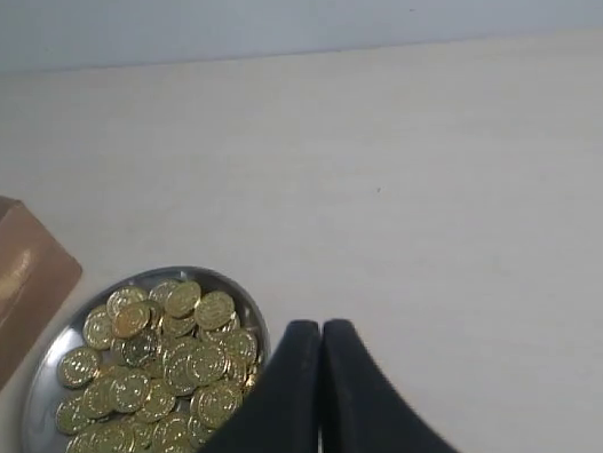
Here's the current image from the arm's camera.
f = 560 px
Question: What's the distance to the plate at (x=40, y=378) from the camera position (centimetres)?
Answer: 47.1 centimetres.

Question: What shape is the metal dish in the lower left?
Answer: Round

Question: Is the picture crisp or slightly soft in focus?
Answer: Slightly soft

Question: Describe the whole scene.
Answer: A round metal dish full of gold-coloured coins sits on a plain pale surface at the lower left. Part of a brown, straight-edged object shows at the left edge, and a dark gripper reaches in from the bottom. The rest of the surface is mostly empty.

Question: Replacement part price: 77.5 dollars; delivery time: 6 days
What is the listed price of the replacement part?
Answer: 77.5 dollars

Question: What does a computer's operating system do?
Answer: It manages the computer's hardware and lets other programs run.

